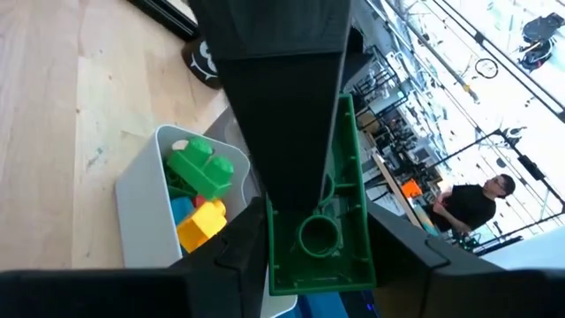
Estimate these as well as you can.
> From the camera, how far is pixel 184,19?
2.0 ft
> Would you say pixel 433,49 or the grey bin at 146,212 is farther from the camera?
Pixel 433,49
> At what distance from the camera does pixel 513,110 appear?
11.9 ft
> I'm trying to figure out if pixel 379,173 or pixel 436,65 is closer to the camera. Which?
Pixel 379,173
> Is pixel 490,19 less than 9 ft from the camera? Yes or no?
No
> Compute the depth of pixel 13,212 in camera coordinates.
0.7 ft
